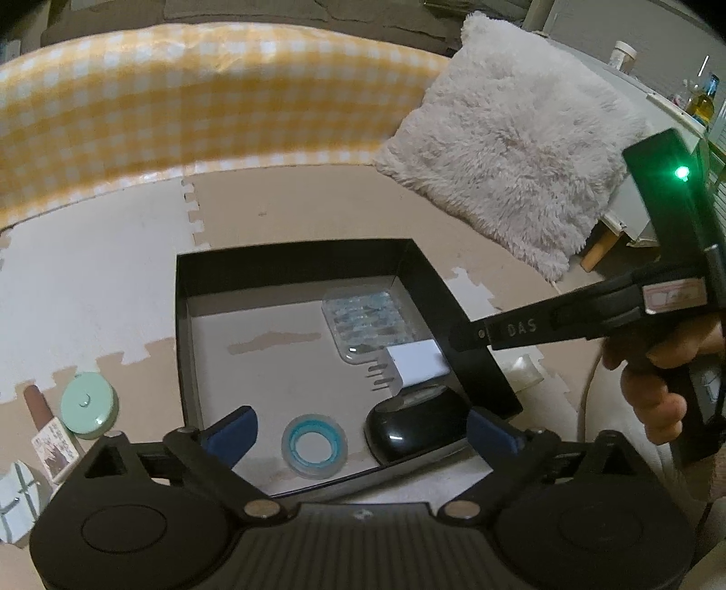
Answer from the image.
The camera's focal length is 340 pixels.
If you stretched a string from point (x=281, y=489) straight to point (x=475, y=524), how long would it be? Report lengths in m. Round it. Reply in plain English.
Going straight from point (x=281, y=489) to point (x=475, y=524) covers 0.17 meters.
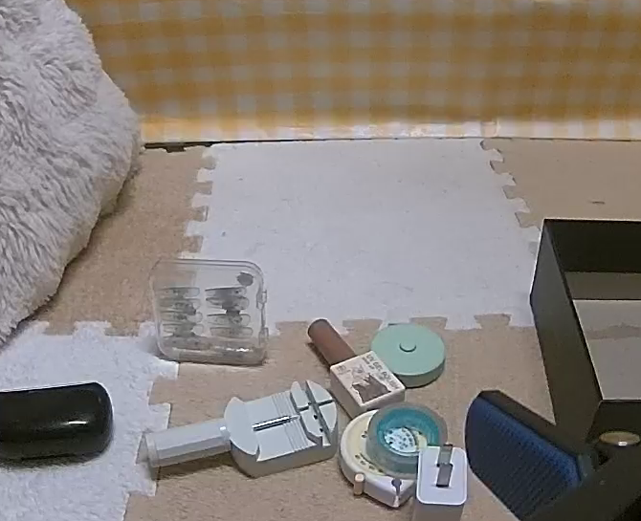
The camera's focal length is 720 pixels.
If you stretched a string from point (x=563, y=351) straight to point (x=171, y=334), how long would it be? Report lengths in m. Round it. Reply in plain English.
Going straight from point (x=563, y=351) to point (x=171, y=334) covers 0.25 meters.
